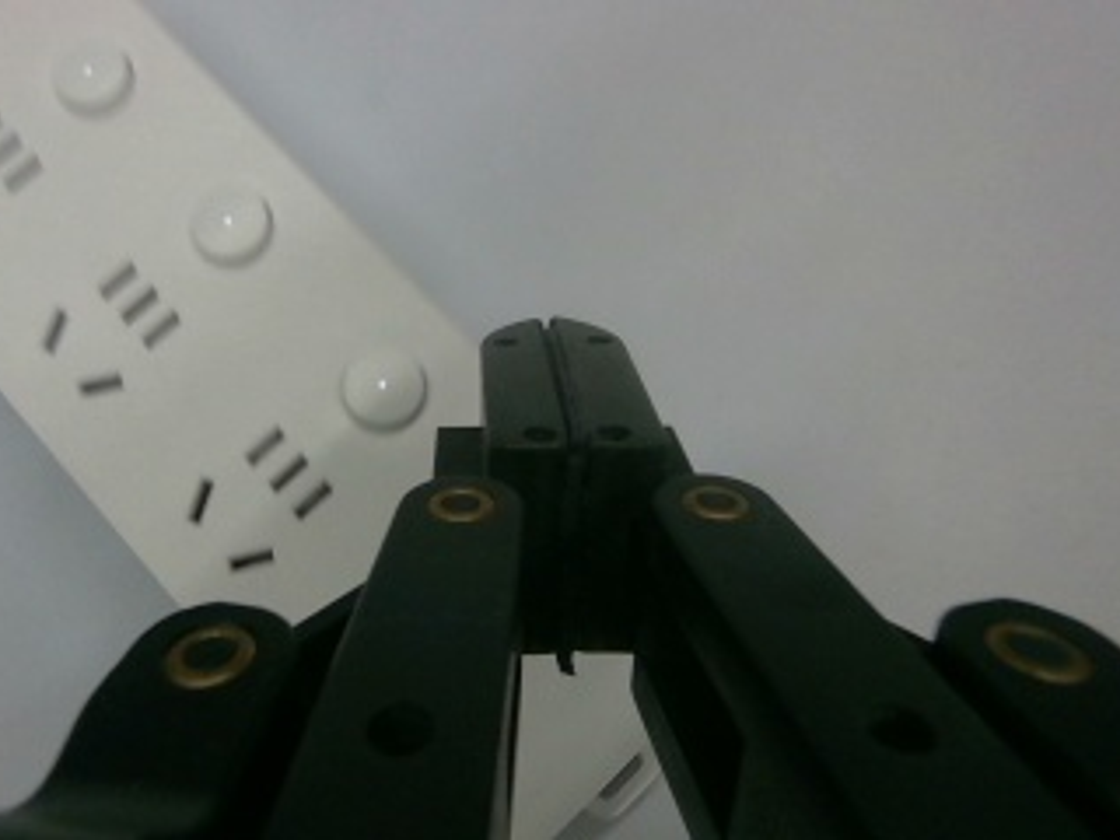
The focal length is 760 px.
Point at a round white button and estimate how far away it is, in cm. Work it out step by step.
Pixel: (383, 376)
Opposite edges: (344, 390), (425, 390)
Apparent span = 425 - 344 = 81 px
True span ≈ 1.4 cm
Depth = focal length × true span / apparent span = 760 × 1.4 / 81 = 13.1 cm
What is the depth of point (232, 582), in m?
0.131
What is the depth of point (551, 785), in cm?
12.4
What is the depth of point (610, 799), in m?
0.150
